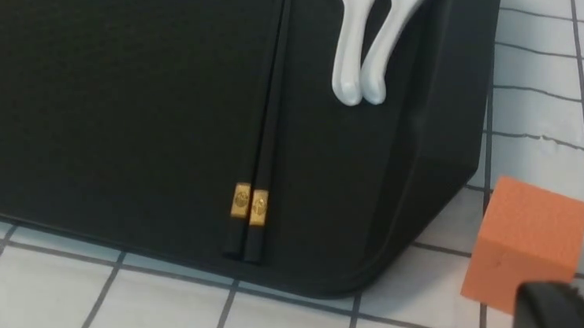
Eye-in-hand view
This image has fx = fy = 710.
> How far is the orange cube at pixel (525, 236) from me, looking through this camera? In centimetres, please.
25.0cm
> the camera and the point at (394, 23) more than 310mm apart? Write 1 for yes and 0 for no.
1
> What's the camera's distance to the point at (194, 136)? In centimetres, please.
33.6cm
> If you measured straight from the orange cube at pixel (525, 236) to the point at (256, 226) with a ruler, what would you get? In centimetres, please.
10.6cm
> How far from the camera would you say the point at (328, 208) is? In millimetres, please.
307mm
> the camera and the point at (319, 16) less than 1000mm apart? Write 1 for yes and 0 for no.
1
